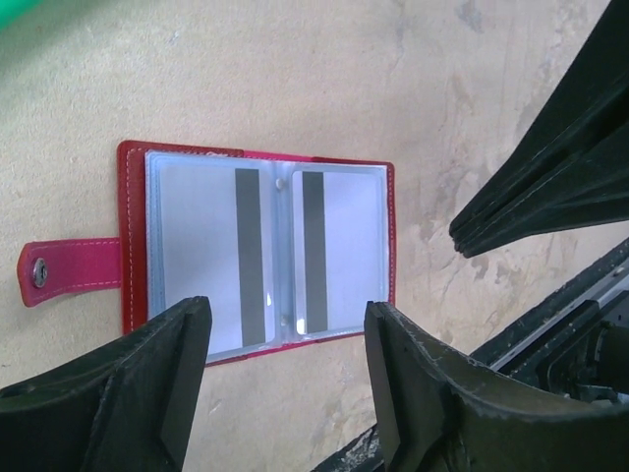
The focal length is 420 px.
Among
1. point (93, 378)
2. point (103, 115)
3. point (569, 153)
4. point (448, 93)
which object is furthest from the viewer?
point (448, 93)

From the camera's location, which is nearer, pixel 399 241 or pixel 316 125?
pixel 316 125

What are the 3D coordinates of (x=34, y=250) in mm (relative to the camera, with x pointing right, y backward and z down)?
(-92, -136, 5)

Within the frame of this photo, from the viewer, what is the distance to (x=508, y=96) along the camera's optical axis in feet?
1.145

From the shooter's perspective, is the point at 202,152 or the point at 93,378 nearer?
the point at 93,378

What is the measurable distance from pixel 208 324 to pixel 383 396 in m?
0.065

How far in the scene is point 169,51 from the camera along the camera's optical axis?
19.2 cm

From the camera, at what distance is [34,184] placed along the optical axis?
163 millimetres

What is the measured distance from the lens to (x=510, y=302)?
353 mm

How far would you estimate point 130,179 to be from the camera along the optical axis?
0.177m

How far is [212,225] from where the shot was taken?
19.2cm

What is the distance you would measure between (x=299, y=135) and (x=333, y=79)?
4.3 centimetres

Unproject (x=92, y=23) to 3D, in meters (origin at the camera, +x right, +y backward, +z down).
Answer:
(-0.092, -0.174, -0.089)

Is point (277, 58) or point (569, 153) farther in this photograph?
point (277, 58)

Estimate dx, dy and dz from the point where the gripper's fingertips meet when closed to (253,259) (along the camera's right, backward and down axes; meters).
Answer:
(-0.020, -0.057, -0.014)

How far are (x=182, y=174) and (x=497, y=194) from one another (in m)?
0.131

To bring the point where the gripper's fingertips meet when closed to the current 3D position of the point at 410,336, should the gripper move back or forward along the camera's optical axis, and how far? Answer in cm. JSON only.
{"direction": "back", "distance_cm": 4.4}

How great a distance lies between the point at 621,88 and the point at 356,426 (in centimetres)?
21.8

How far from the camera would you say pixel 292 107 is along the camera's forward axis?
0.230 m

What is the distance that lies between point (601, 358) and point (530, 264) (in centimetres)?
12.1

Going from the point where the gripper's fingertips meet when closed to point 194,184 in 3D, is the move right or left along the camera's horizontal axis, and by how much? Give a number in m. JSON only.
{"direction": "left", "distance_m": 0.044}

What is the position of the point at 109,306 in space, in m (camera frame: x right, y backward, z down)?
(-0.088, -0.178, 0.030)

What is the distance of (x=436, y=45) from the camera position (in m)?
0.298

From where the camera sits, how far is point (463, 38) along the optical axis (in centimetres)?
31.4

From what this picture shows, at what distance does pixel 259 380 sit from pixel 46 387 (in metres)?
0.157

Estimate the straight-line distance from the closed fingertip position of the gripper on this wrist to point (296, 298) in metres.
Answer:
0.072

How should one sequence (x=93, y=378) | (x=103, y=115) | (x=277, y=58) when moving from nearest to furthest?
(x=93, y=378)
(x=103, y=115)
(x=277, y=58)
